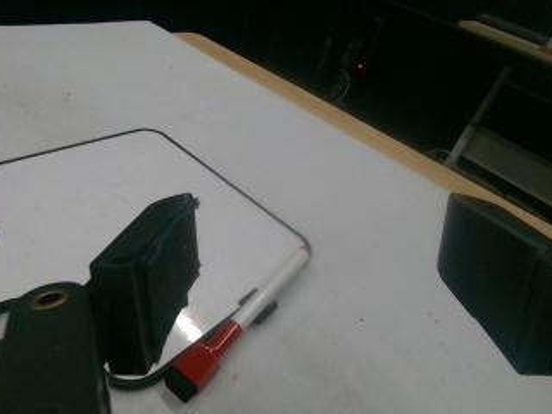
- How big is the depth gap between the point at (x=283, y=40) and the marker at pixel (x=252, y=306)? Use a full sentence.
- Subtracting the depth of the marker at pixel (x=252, y=306) from that of the point at (x=283, y=40) gives 135.3 centimeters.
- How big is the depth gap between the point at (x=192, y=49) and the point at (x=225, y=307)? Use a full sentence.
- Subtracting the depth of the point at (x=225, y=307) from that of the point at (x=192, y=49) gives 33.7 centimeters.
- How big is the depth gap between the point at (x=240, y=233) and the point at (x=375, y=330)? Use a full sentence.
- Subtracting the depth of the point at (x=375, y=330) from that of the point at (x=240, y=233) gives 3.6 centimeters.
- How big is the depth gap between the point at (x=252, y=50) and the point at (x=118, y=328)? Use a full sentence.
- Subtracting the depth of the point at (x=118, y=328) from that of the point at (x=252, y=50) gives 143.1 centimeters.
- Please compute the straight-line distance between the point at (x=240, y=233) and the marker at pixel (x=252, y=306). Use a full sentence.
- The distance separating the point at (x=240, y=233) and the marker at pixel (x=252, y=306) is roughly 6.6 centimeters.
- What's the as-the-crow-flies distance from the point at (x=252, y=50) to the point at (x=118, y=328)? Use a full sentence.
- The distance separating the point at (x=252, y=50) and the point at (x=118, y=328) is roughly 157.2 centimeters.
- Can you measure the point at (x=192, y=49) to the point at (x=283, y=40)? Reply in plain English.
- Straight-line distance, the point at (x=192, y=49) to the point at (x=283, y=40): 113.0 centimeters.
